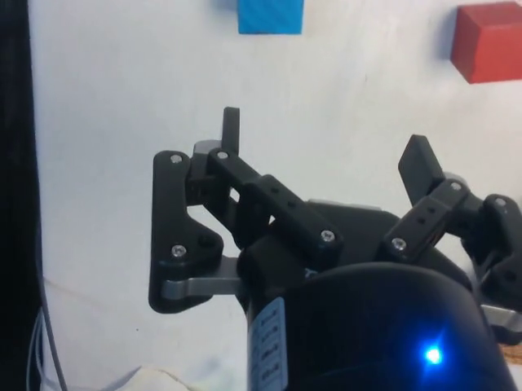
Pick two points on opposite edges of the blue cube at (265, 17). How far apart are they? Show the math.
Real size ~ 4.8 cm
Edge pixels: (238, 17), (303, 17)
Apparent size = 303 - 238 = 65 px
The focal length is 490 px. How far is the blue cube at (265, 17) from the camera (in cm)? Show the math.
Distance = focal length * real size / apparent size = 490 * 4.8 / 65 = 36.2 cm
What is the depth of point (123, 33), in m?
0.43
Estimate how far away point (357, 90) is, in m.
0.47
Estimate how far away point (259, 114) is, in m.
0.48
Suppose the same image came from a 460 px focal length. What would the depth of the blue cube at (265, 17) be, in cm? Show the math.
Distance = focal length * real size / apparent size = 460 * 4.8 / 65 = 34.0 cm
